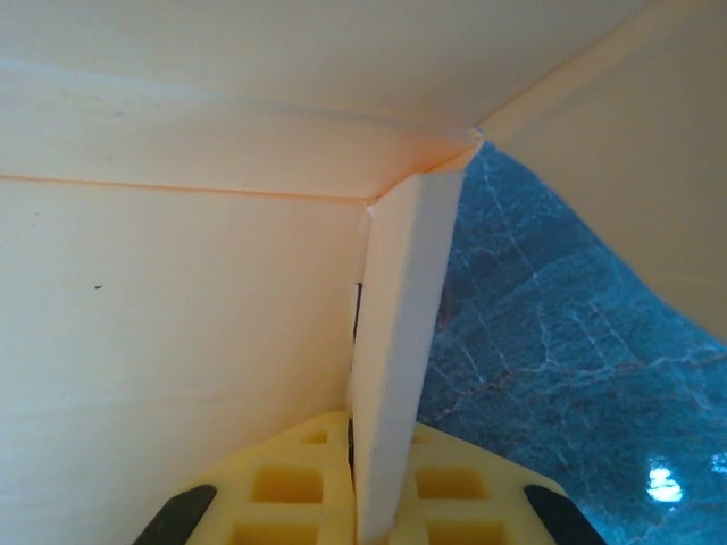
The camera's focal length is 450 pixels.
Q: In this image, is the spot at pixel x=491, y=419 over 0.2 m away from the camera? Return a boolean.
A: False
Q: what is distance of the large box wall @ x=170, y=341 to the camera
Answer in meters. Just the number.
A: 0.091
Q: What's the depth to the spot at pixel x=708, y=74 in meters? Just the number.
A: 0.072
Q: Taking 0.04 m as the threshold, is the spot at pixel x=157, y=235 beyond it from the camera? Return a boolean.
A: True
